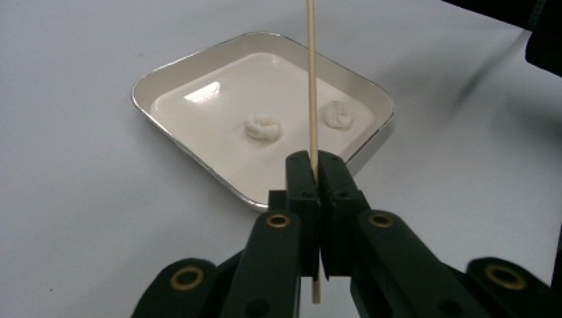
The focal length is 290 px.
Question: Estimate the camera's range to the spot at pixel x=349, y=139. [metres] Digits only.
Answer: 0.211

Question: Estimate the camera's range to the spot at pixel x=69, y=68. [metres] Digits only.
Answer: 0.230

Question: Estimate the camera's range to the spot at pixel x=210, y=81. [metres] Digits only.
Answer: 0.236

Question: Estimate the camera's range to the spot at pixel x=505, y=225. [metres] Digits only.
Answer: 0.179

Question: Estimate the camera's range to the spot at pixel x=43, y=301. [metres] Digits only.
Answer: 0.124

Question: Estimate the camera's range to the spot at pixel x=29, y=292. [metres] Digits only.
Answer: 0.126

